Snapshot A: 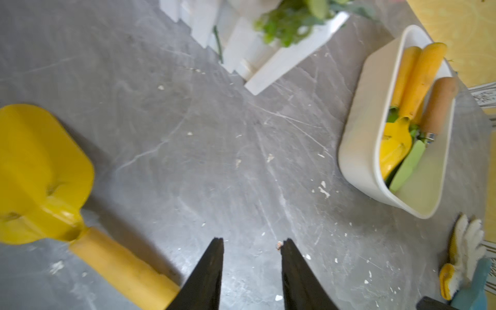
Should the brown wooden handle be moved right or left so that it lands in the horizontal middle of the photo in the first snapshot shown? left
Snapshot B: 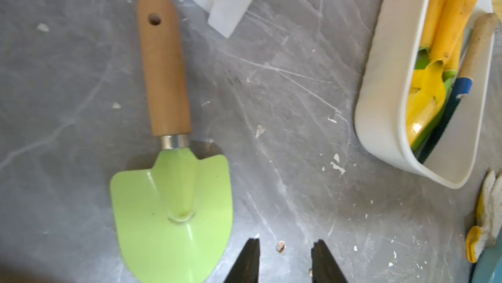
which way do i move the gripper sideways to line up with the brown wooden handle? left
